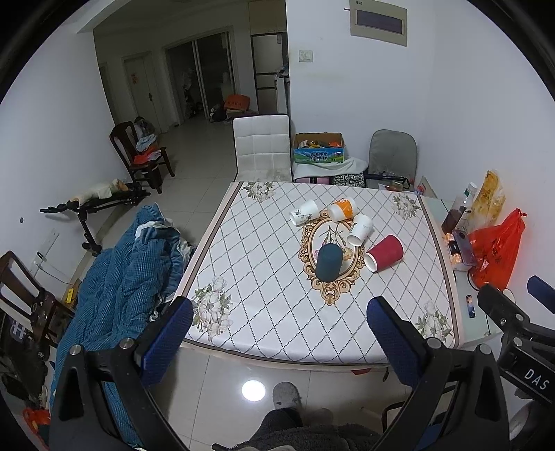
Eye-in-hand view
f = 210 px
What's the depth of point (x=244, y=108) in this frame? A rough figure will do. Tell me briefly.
The depth is 11 ft.
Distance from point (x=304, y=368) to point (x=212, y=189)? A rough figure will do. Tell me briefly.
roughly 7 ft
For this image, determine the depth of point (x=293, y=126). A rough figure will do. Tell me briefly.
Roughly 5 ft.
